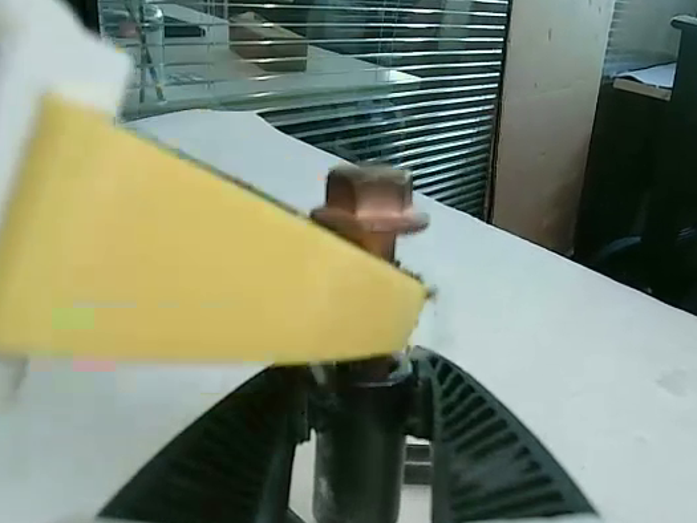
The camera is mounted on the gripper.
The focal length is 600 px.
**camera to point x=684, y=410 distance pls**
About 33.7cm.

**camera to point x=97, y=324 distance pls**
About 6.7cm.

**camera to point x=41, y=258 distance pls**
About 6.2cm.

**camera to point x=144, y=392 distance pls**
About 29.8cm.

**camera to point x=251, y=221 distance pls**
About 7.8cm.

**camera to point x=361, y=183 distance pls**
About 11.2cm.

